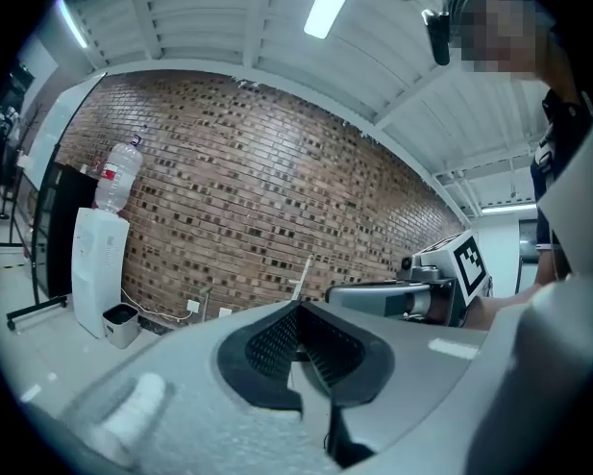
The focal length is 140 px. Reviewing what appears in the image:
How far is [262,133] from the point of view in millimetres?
1024

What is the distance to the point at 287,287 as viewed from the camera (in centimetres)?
111.1

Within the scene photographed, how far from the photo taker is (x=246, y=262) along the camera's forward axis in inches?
40.25

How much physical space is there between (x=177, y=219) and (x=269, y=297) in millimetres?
898

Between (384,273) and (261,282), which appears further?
(384,273)

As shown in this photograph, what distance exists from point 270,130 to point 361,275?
61.00 inches

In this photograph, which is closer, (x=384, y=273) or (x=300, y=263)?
(x=300, y=263)

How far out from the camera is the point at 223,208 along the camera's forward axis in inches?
38.07

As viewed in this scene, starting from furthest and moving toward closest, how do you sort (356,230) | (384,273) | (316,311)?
(384,273)
(356,230)
(316,311)

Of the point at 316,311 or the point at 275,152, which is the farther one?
the point at 275,152

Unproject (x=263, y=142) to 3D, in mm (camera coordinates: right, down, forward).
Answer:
(-266, -764, 1031)

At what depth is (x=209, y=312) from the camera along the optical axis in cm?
94.3

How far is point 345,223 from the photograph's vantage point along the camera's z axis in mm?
1244

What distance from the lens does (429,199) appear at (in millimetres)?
1686

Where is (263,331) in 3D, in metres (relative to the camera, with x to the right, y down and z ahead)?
(-0.017, 0.048, 0.067)

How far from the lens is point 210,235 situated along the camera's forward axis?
947 mm

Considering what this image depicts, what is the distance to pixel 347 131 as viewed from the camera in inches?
49.39

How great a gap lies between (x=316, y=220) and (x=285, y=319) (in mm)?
1109

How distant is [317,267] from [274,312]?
44.25 inches

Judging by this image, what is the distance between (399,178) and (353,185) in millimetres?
777

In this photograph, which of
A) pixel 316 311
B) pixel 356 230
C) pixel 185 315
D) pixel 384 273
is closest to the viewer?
pixel 316 311

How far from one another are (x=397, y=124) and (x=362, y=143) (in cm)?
73.8

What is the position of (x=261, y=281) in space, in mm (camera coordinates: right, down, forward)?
(-259, 330, 1056)
